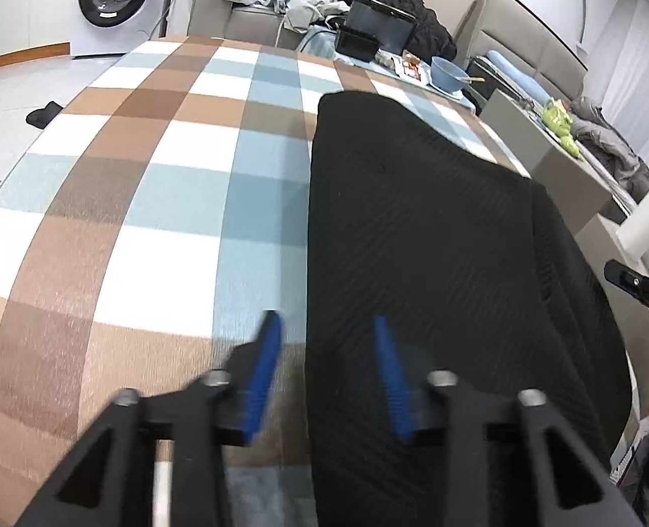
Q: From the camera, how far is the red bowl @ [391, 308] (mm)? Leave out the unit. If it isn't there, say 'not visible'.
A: not visible
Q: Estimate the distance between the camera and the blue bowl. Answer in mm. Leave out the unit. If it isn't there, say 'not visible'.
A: 973
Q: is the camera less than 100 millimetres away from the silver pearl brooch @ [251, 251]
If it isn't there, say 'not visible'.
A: not visible
